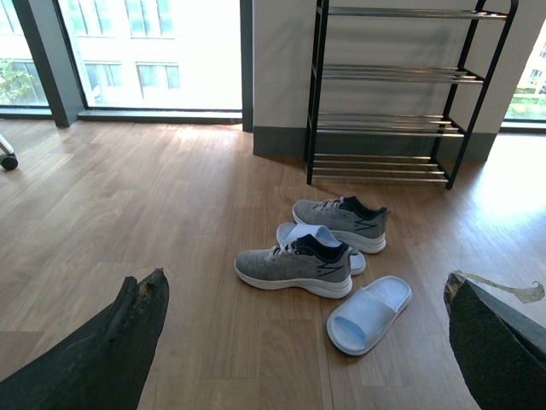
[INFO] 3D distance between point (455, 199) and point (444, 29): 20.4 in
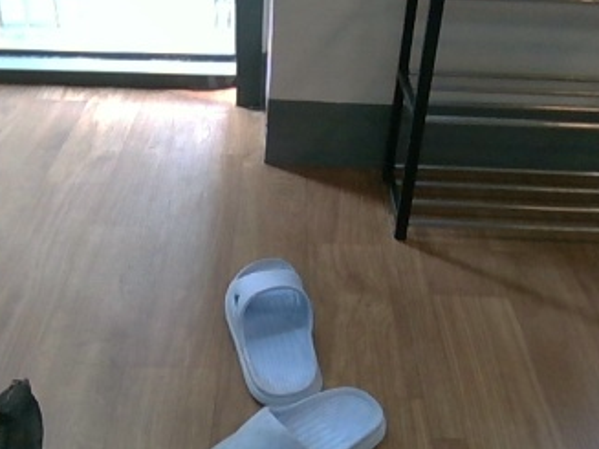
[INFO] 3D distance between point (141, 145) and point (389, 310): 23.2 in
